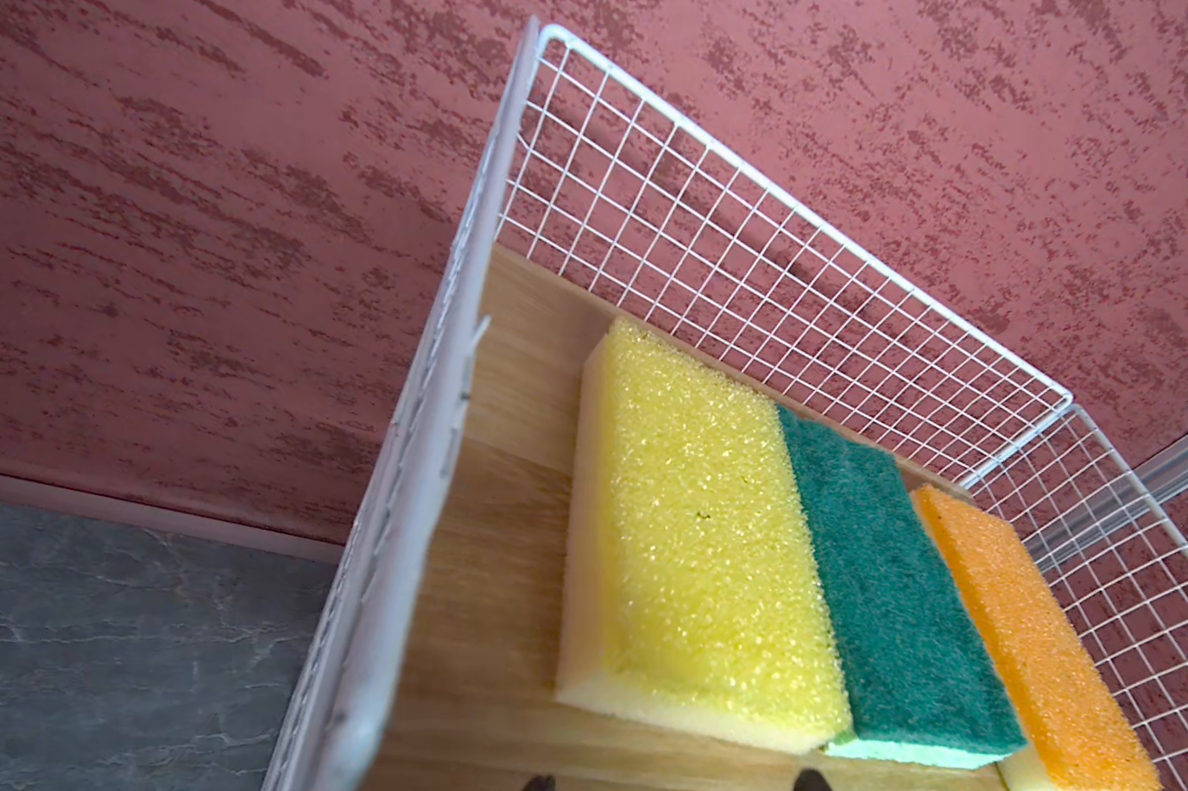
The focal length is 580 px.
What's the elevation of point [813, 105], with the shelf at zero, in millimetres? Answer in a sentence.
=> Relative to the shelf, the height of point [813, 105] is 80 mm.
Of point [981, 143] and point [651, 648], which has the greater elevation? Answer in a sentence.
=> Of point [981, 143] and point [651, 648], point [981, 143] is higher.
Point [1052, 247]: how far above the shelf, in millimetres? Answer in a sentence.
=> Relative to the shelf, the height of point [1052, 247] is 96 mm.
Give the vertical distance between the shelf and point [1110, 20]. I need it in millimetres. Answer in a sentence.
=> Measured up from the shelf, point [1110, 20] is at 187 mm.
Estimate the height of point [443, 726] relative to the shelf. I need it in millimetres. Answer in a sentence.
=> Point [443, 726] is 0 mm above the shelf.
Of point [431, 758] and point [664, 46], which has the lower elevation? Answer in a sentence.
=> The one that's lower is point [431, 758].
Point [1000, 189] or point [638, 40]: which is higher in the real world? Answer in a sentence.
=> Of point [1000, 189] and point [638, 40], point [1000, 189] is higher.
